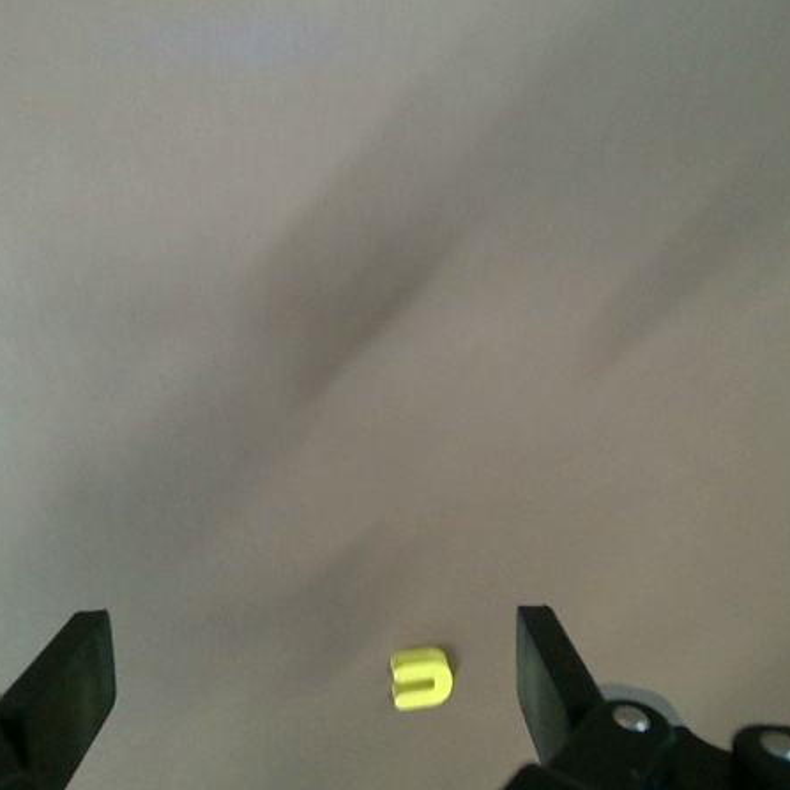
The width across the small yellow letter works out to 23 millimeters.
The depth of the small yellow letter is 272 millimeters.
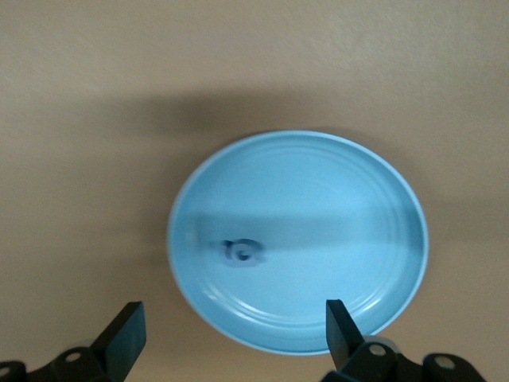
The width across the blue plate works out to 196 millimeters.
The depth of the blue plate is 250 millimeters.
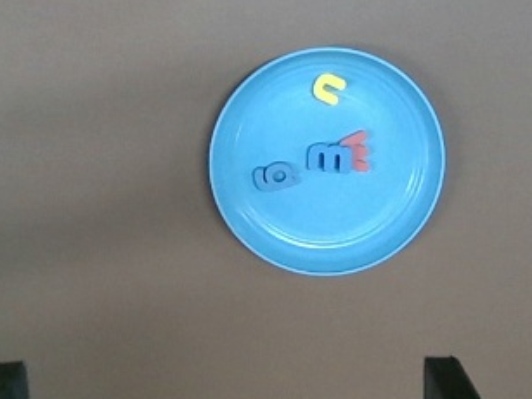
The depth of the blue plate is 580 millimeters.
